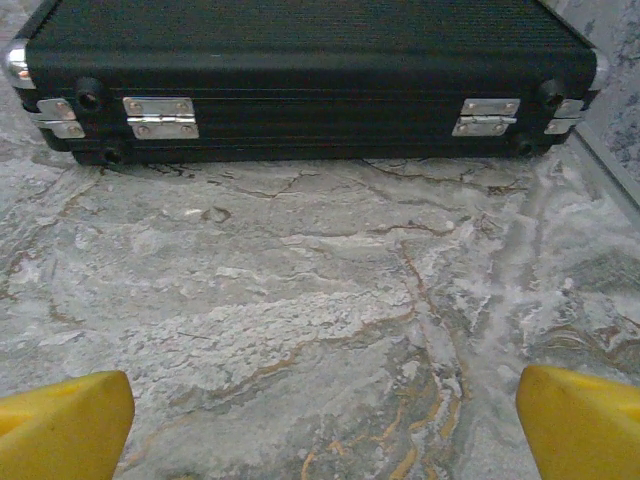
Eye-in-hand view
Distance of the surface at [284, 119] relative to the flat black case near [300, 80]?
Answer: 22 mm
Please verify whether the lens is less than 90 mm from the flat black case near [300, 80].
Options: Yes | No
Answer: No
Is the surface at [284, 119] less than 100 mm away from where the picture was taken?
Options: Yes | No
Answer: No
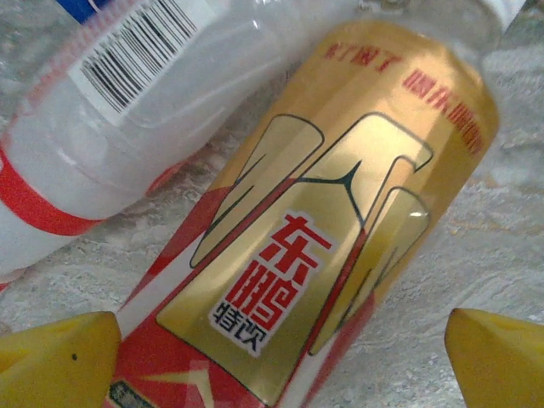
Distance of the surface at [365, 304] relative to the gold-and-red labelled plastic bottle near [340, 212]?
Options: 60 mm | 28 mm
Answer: 28 mm
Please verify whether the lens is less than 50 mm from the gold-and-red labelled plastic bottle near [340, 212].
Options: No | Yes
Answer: No
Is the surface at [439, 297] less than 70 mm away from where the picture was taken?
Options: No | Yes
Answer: No
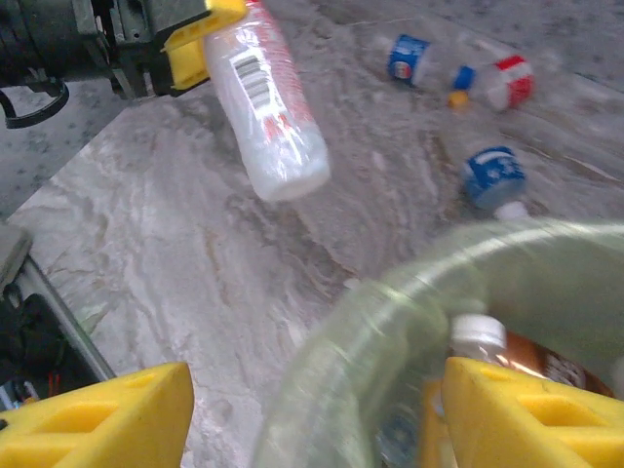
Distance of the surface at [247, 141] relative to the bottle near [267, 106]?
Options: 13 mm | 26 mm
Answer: 26 mm
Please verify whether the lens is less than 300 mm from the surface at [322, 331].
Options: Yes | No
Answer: Yes
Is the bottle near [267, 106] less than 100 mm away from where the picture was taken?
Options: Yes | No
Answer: No
